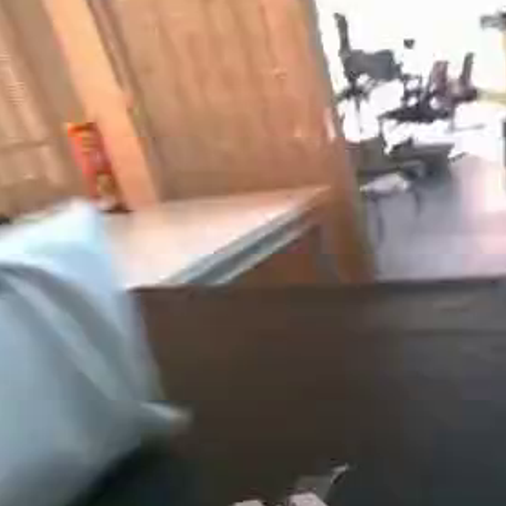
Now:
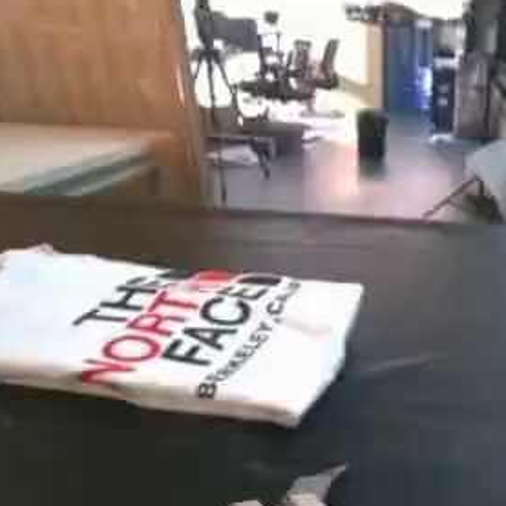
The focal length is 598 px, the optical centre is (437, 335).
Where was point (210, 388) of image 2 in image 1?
out of view
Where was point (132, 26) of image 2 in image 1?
[283, 84]
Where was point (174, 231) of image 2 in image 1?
[346, 320]
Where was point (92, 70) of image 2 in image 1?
[251, 135]
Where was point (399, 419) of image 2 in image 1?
out of view
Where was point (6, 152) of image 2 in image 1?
[180, 235]
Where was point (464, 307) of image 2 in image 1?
out of view
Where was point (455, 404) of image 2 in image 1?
out of view
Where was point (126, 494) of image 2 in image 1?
out of view
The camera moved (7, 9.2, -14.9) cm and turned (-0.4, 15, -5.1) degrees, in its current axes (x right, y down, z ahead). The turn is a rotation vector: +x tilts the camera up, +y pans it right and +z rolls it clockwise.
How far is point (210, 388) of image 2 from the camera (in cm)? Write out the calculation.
In image 1: out of view, so can't triangulate
Depth by eye ≈ 37.7 cm
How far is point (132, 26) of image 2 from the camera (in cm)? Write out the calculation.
In image 1: (283, 84)
Lens distortion: small
With the camera's turn undone = (283, 84) rotated by (0.4, -15, 5.1) degrees = (126, 30)
Parallax in x = 126 - 132 = -6 px, too small to triangulate
Depth by eye ≈ 142.1 cm
